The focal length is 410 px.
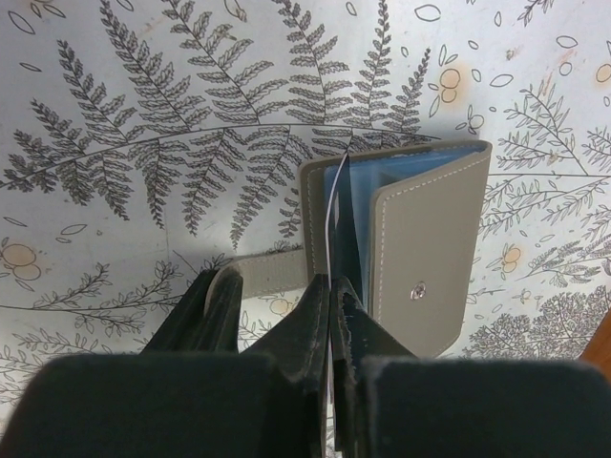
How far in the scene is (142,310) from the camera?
182 mm

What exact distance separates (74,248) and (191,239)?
0.042 meters

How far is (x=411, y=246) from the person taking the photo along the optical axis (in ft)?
0.568

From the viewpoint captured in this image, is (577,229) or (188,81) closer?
(188,81)

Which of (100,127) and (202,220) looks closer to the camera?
(100,127)

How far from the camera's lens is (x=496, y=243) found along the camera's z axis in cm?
21.1

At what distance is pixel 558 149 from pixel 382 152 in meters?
0.093

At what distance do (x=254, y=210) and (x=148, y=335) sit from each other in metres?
0.076

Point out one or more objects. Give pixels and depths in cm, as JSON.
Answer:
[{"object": "thin whitish credit card", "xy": [333, 216], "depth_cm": 16.7}, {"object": "grey card holder", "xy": [426, 248], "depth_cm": 17.8}]

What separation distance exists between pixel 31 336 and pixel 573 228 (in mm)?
269

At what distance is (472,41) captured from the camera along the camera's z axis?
15.6cm

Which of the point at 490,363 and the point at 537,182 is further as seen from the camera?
the point at 537,182

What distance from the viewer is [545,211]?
208 millimetres

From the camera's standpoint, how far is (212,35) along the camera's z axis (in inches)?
5.37

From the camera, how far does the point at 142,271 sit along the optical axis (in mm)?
173

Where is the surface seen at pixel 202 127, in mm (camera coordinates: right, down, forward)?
(-36, -36, 150)

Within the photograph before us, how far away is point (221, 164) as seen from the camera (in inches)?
6.24

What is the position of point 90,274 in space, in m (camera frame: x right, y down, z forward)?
(-0.085, 0.018, 0.168)
